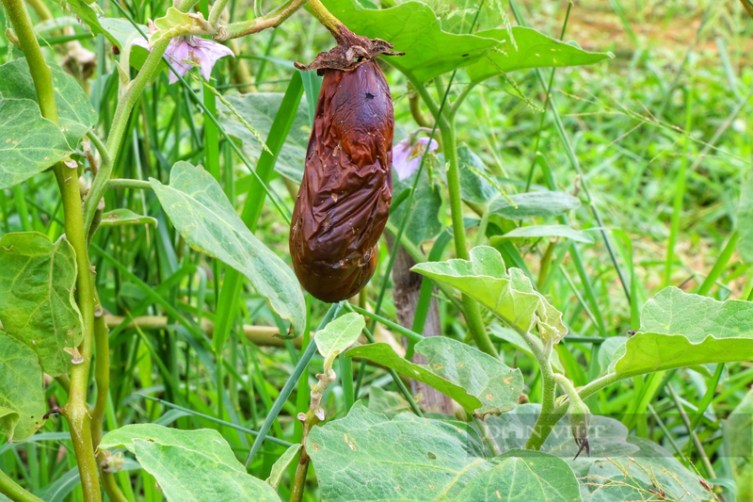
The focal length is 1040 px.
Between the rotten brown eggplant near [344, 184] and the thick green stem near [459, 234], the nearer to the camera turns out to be the rotten brown eggplant.
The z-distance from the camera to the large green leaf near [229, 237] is 612 mm.
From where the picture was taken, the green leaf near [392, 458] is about 583 mm away.
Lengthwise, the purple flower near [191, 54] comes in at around 66 mm.
